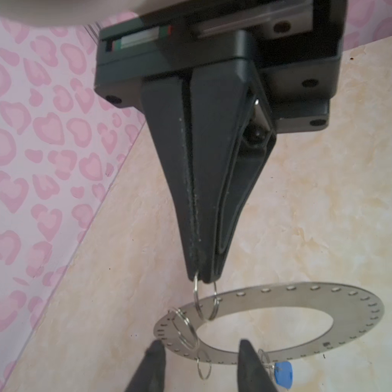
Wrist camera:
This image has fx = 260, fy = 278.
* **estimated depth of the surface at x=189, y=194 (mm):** 103
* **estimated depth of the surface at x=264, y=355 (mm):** 261
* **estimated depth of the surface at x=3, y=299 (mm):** 511
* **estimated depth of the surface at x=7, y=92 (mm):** 557
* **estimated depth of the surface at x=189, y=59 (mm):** 96
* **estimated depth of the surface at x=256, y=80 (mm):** 95
